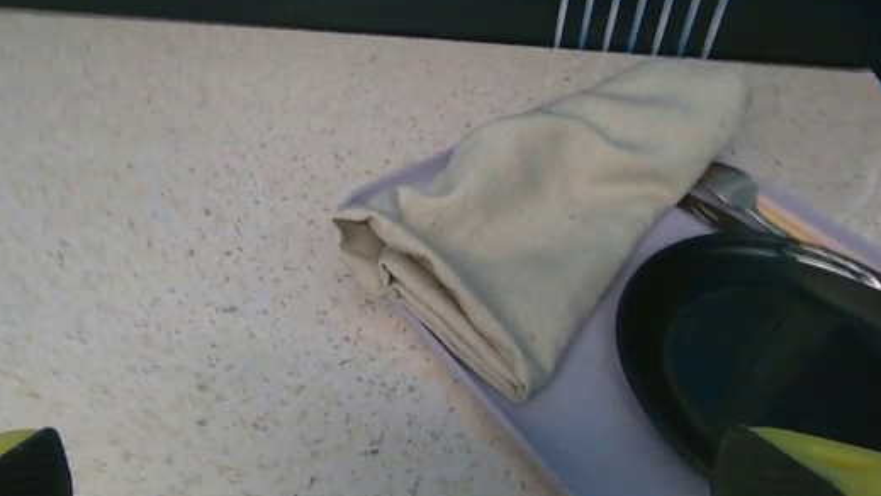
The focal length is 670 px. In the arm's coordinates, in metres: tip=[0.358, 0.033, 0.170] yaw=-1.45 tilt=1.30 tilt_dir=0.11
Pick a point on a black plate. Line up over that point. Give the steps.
Black plate: at (769, 354)
Spot straight below the gripper: below the picture
Error right in the picture ≈ 0.167 m
Error up in the picture ≈ 0.126 m
Picture right, in the arm's axes = (cos(yaw), sin(yaw)) = (cos(-1.45), sin(-1.45)) = (0.121, -0.993)
Picture up, in the arm's axes = (-sin(yaw), cos(yaw)) = (0.993, 0.121)
Move = error right × picture right + error up × picture up = 0.167 × (0.121, -0.993) + 0.126 × (0.993, 0.121) = (0.145, -0.151) m
Goal = tip + move = (0.358, 0.033) + (0.145, -0.151) = (0.503, -0.118) m
Distance to move = √(0.145² + (-0.151)²) = 0.209 m
Lined up to begin with (within 0.02 m)? 0.209 ≥ 0.02, so no
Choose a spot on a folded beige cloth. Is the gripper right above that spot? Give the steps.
Folded beige cloth: at (549, 209)
Spot straight below the gripper: below the picture
Error right in the picture ≈ 0.085 m
Error up in the picture ≈ 0.207 m
Picture right, in the arm's axes = (cos(yaw), sin(yaw)) = (cos(-1.45), sin(-1.45)) = (0.121, -0.993)
Picture up, in the arm's axes = (-sin(yaw), cos(yaw)) = (0.993, 0.121)
Move = error right × picture right + error up × picture up = 0.085 × (0.121, -0.993) + 0.207 × (0.993, 0.121) = (0.216, -0.059) m
Goal = tip + move = (0.358, 0.033) + (0.216, -0.059) = (0.574, -0.026) m
Distance to move = √(0.216² + (-0.059)²) = 0.224 m
Lined up (within 0.02 m)? 0.224 ≥ 0.02, so no
